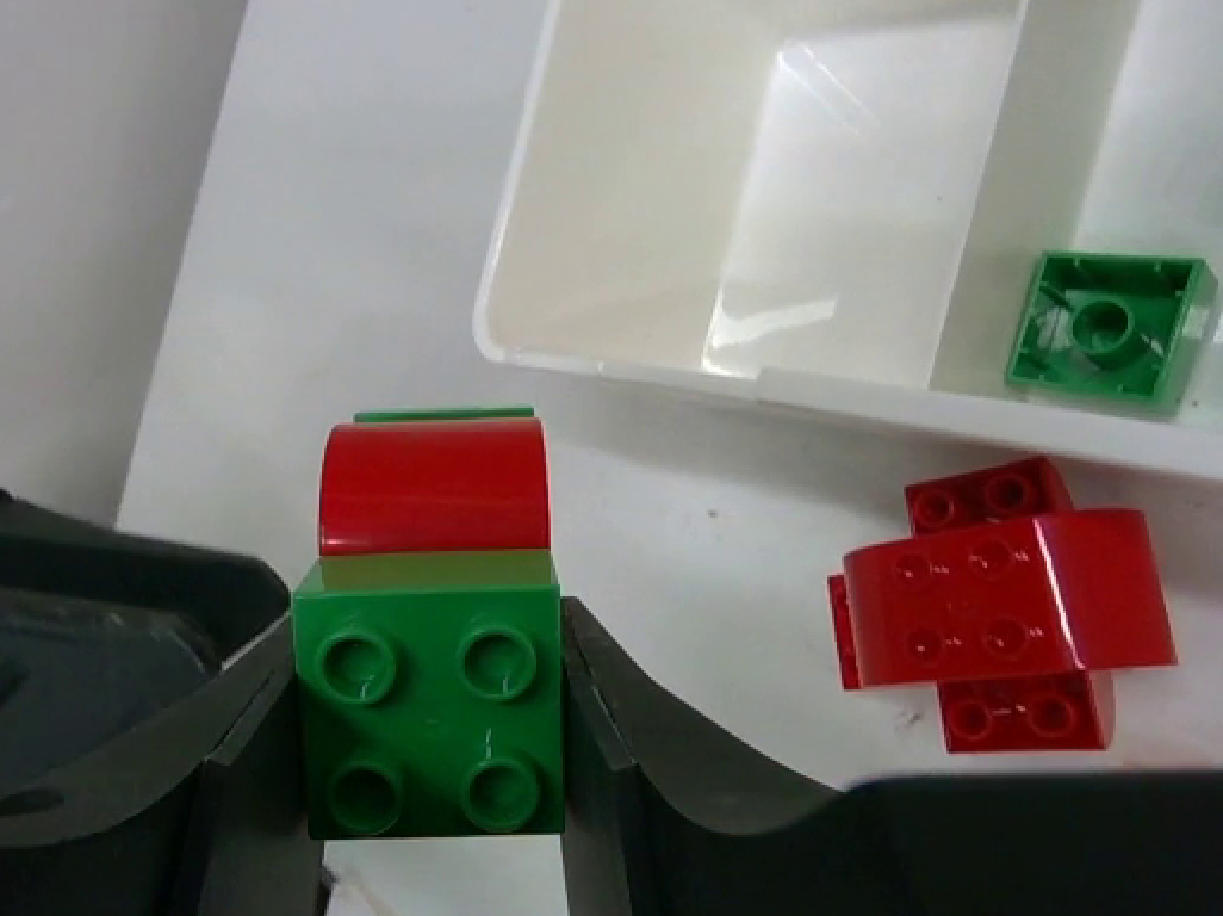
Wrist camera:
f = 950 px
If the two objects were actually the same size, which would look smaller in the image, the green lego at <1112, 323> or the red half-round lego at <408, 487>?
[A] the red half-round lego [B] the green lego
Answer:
B
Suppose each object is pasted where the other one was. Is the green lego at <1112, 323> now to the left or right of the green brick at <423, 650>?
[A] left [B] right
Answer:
A
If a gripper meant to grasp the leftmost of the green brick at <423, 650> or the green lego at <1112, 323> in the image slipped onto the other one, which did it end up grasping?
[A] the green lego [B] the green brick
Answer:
A
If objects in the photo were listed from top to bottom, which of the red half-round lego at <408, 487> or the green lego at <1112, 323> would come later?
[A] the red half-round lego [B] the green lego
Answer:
A
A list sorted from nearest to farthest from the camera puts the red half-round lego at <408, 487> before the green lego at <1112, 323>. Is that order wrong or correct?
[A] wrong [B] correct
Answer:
B
